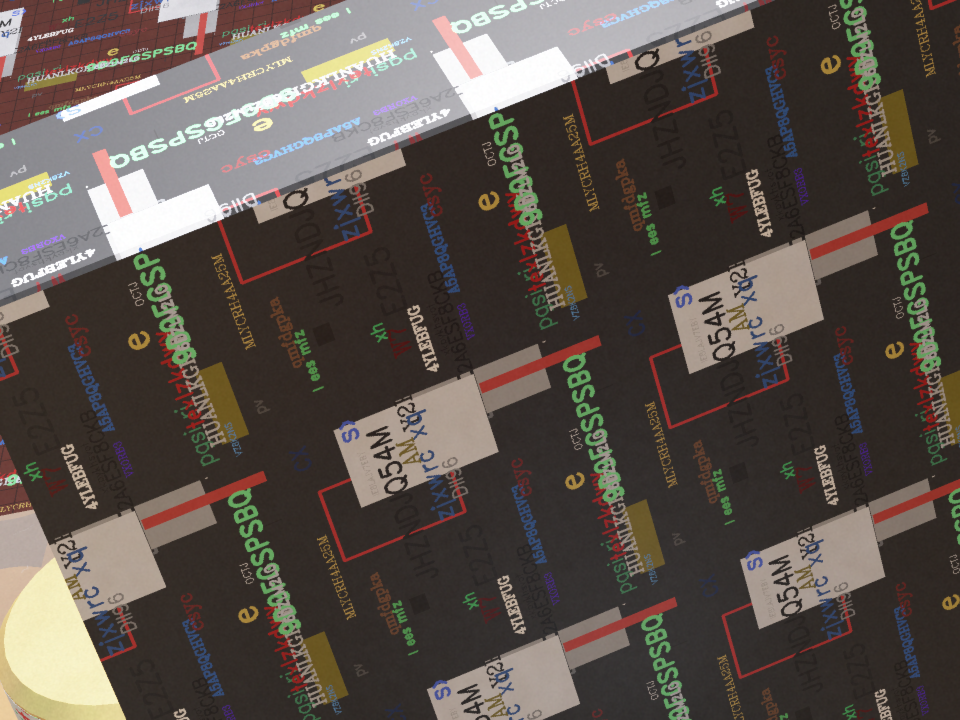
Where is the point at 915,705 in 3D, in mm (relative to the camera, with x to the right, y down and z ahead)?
(86, 68, 648)

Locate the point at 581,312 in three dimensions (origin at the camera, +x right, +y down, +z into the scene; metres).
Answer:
(0.018, -0.008, 0.573)

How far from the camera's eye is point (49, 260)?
21.37 inches

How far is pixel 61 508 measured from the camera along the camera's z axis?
562 millimetres

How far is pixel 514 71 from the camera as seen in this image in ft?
1.813

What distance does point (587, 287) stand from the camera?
1.872 ft

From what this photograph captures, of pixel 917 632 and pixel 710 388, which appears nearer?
pixel 710 388

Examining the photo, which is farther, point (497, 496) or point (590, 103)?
point (497, 496)

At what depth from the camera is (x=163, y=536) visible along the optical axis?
22.49 inches

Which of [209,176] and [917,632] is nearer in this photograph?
[209,176]

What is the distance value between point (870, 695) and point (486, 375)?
12.0 cm

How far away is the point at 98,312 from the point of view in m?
0.543

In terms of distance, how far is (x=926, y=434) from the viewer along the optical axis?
2.006ft

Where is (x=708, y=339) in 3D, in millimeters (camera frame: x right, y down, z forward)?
(41, -4, 584)

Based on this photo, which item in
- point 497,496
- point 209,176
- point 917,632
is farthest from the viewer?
point 917,632

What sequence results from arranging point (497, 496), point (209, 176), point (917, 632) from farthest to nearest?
point (917, 632) > point (497, 496) > point (209, 176)

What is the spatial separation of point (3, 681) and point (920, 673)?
0.331 metres

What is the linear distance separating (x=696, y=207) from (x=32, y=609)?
1.276ft

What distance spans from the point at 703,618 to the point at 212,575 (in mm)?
98

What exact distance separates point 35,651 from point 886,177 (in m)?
0.387

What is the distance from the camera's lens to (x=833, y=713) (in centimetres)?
64.2

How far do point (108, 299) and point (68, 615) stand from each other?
373mm

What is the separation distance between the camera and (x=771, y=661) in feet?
2.067
